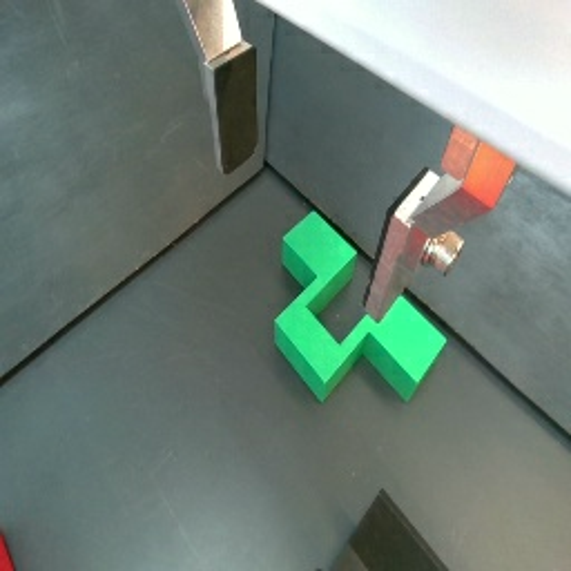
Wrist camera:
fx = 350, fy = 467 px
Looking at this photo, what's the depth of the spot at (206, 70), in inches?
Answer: 5.9in
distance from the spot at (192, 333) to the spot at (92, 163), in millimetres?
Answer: 155mm
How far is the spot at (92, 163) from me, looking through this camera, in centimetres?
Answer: 33.2cm
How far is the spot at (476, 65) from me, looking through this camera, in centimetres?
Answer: 6.1cm
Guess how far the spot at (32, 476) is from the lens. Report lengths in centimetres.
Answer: 27.3cm
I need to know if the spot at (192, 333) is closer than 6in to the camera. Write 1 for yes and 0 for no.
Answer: 0
